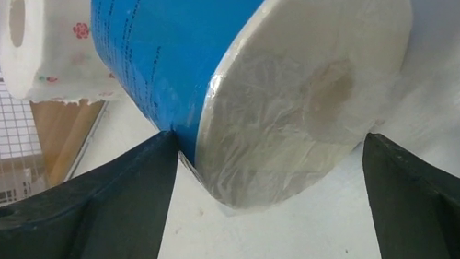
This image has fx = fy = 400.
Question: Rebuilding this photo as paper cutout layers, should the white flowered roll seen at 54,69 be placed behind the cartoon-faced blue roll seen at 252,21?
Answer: yes

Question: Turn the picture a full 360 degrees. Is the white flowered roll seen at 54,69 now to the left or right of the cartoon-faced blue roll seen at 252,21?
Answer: left

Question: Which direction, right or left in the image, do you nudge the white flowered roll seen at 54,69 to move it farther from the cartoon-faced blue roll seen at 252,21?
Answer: left

